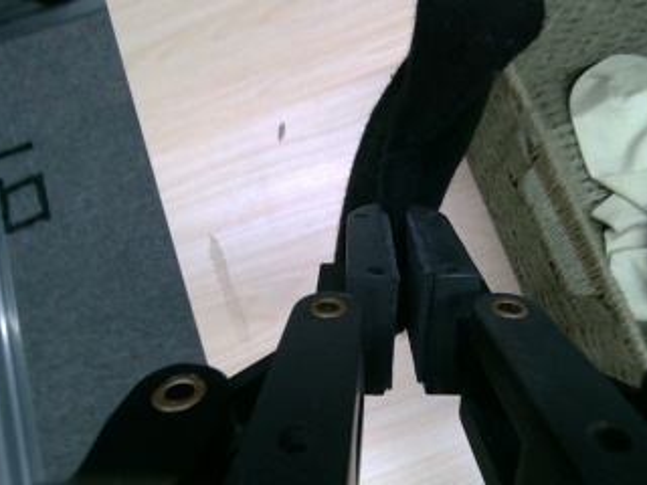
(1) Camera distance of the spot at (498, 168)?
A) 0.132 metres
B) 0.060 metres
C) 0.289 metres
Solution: C
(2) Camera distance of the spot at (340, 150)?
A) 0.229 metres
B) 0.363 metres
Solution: B
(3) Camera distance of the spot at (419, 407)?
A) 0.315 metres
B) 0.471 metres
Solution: A
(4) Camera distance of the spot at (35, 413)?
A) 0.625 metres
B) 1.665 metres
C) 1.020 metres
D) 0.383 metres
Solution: C
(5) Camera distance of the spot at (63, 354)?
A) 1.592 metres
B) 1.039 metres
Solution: B
